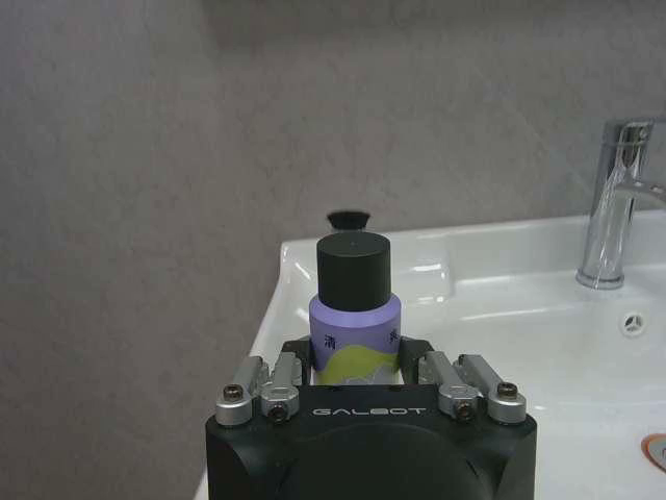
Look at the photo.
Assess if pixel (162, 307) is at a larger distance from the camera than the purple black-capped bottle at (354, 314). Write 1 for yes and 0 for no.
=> 1
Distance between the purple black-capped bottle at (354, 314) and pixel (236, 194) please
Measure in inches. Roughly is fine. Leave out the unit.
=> 15
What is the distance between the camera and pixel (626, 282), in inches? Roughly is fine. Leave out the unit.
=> 20
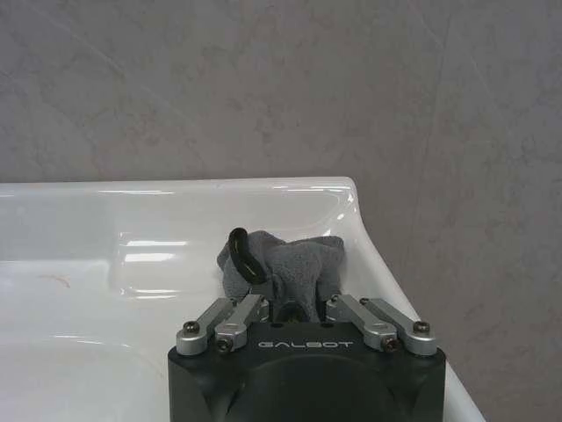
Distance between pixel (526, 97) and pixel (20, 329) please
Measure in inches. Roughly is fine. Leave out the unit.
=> 18
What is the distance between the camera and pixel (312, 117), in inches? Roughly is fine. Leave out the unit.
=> 12
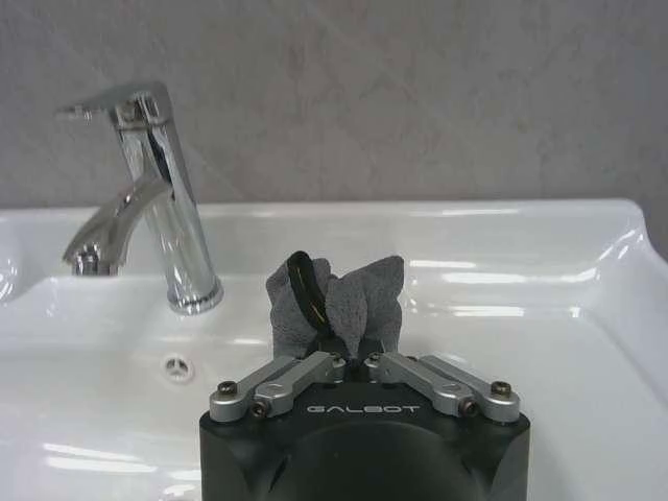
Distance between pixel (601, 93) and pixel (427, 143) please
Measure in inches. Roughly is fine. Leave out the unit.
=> 6
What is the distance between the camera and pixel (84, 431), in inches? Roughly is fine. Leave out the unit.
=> 14
